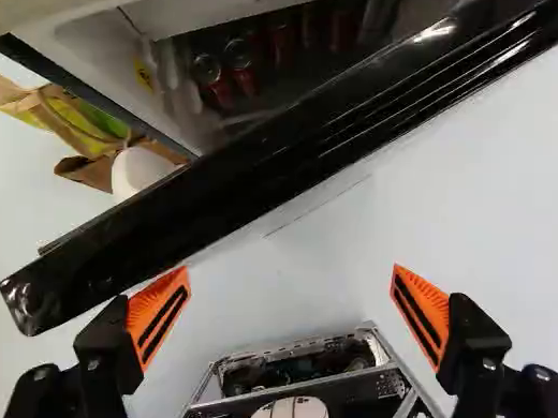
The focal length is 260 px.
Need depth of the point at (338, 233) from the camera.
A) 238.7 centimetres B) 387.3 centimetres C) 90.7 centimetres D) 147.1 centimetres
-> C
Need depth of the point at (406, 352) from the camera.
A) 32.5 centimetres B) 53.0 centimetres C) 86.4 centimetres
-> C
Need depth of the point at (179, 79) from the camera.
A) 10.8 centimetres B) 38.4 centimetres C) 20.4 centimetres
-> B
